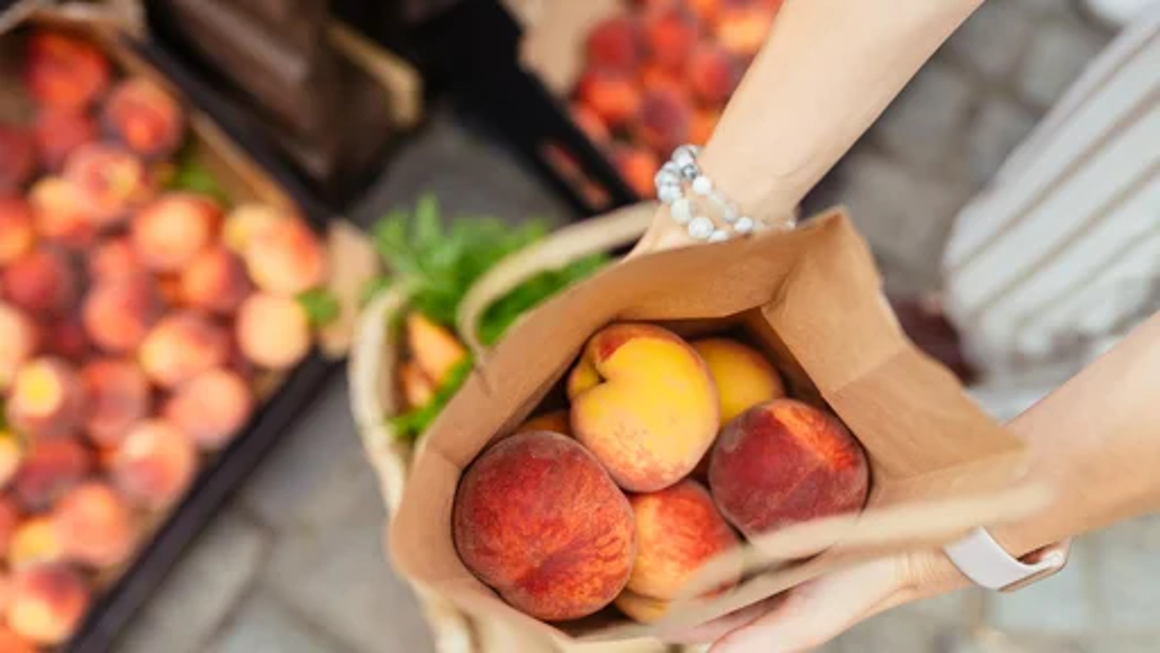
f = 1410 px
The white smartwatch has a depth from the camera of 63cm.
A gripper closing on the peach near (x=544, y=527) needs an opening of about 8cm.
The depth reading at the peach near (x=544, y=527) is 58cm.
